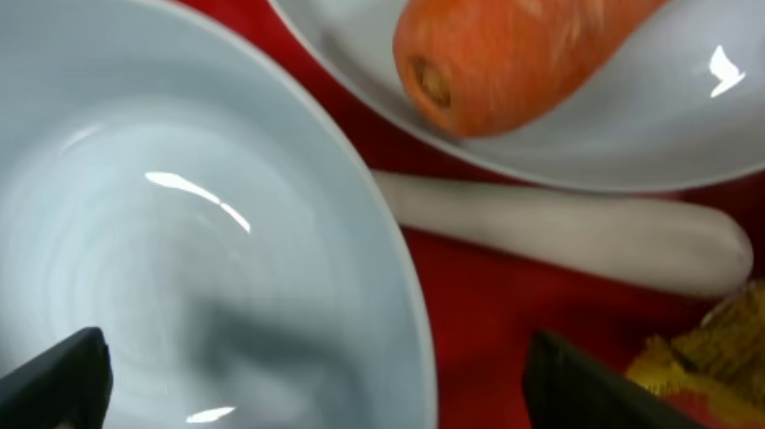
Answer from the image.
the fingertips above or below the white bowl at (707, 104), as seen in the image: Below.
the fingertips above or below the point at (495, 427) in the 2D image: Above.
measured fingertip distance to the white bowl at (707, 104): 12.0 centimetres.
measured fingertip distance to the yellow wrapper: 8.4 centimetres.
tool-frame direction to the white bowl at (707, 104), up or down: Up.
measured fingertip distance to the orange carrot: 7.5 centimetres.
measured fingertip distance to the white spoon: 9.2 centimetres.
